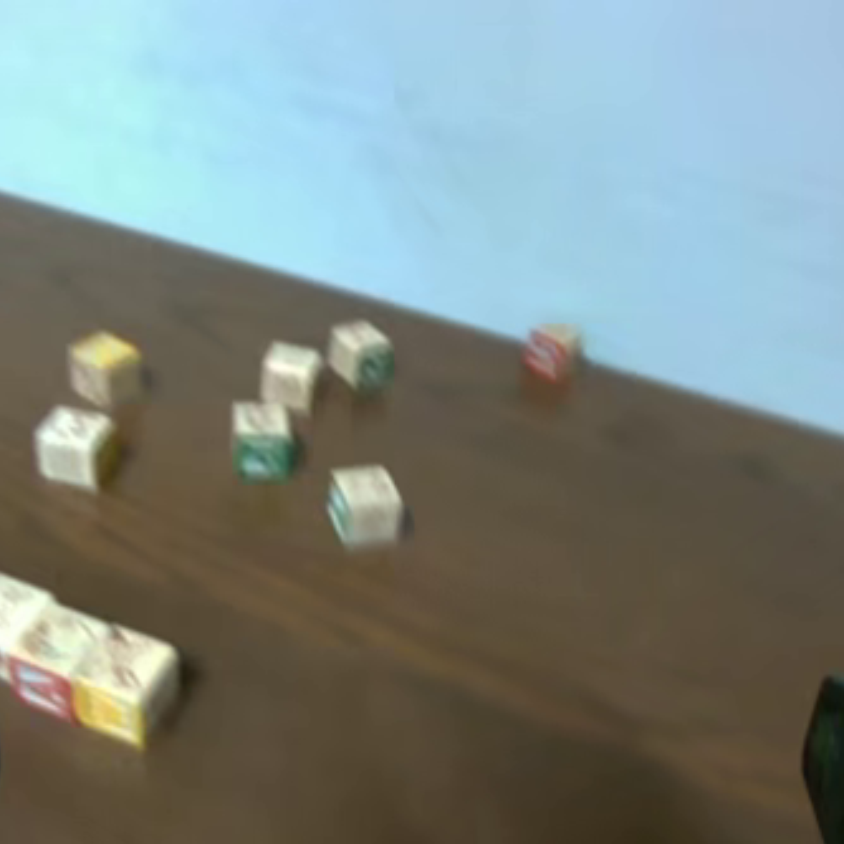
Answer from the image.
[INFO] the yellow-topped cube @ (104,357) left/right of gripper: left
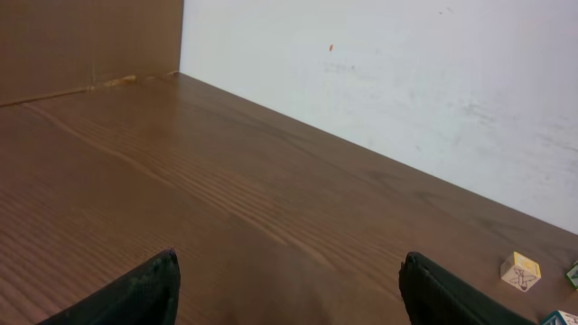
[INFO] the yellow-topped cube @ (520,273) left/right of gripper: right
